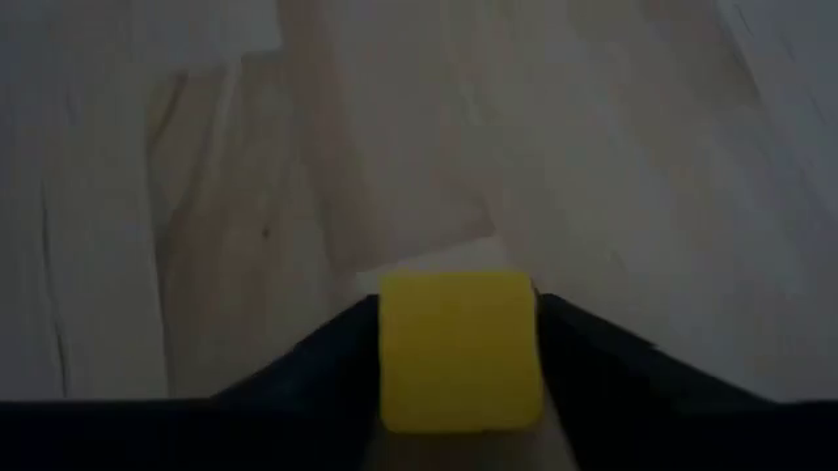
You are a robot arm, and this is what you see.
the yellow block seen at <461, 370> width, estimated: 0.029 m
